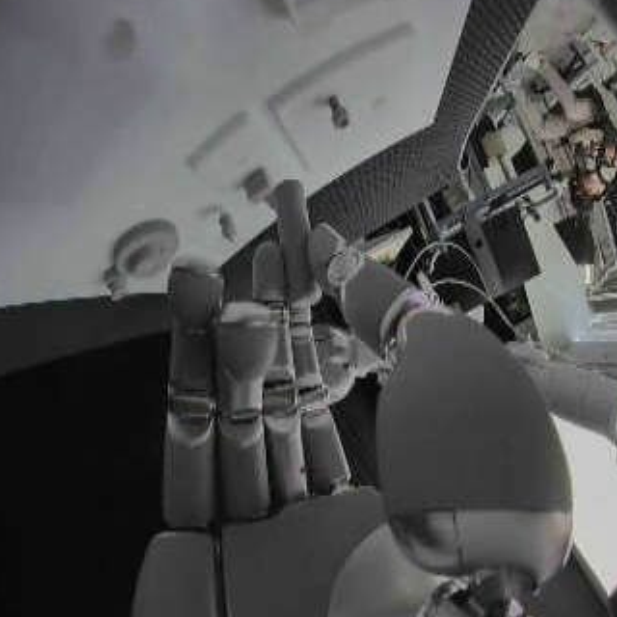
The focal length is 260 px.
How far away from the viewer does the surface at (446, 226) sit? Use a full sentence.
The camera depth at the surface at (446, 226) is 1065mm.
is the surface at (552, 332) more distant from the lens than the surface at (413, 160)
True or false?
true
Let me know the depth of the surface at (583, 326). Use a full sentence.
The surface at (583, 326) sits 1878mm from the camera.
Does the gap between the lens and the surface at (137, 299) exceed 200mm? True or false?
true
